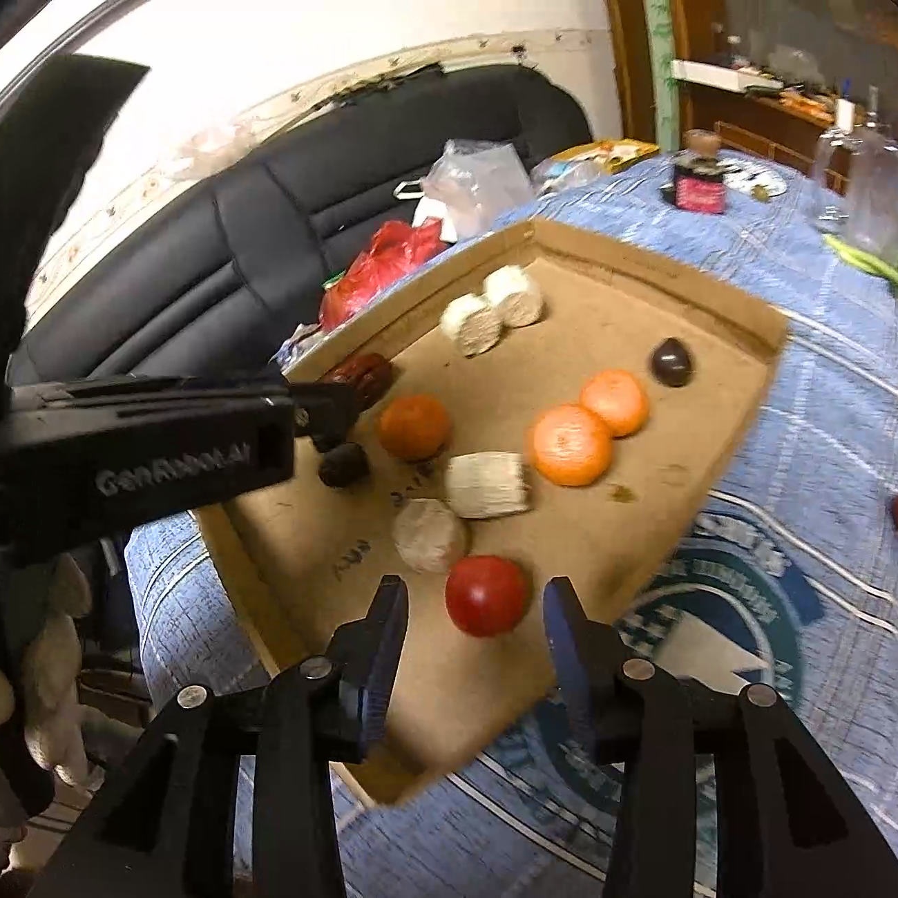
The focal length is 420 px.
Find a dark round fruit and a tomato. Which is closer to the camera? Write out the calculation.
Dark round fruit: at (672, 366), depth ≈ 20.0 cm
Tomato: at (484, 590), depth ≈ 15.1 cm
Depths: 15.1 < 20.0
Answer: tomato
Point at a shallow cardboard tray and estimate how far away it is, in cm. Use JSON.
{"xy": [300, 553], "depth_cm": 20.0}
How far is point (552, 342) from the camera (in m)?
0.243
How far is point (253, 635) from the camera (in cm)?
14.3
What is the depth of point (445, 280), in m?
0.261
